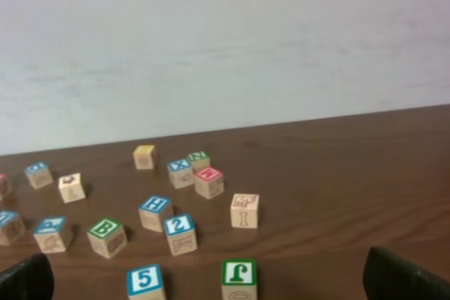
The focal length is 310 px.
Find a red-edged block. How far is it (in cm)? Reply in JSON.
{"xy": [208, 175], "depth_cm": 42.1}
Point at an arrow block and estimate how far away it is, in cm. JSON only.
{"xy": [70, 184], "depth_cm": 44.0}
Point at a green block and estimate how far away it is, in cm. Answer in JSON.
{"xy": [238, 268], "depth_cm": 27.6}
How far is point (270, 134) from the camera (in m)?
0.589
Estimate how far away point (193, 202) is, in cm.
42.3
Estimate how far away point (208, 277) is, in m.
0.309
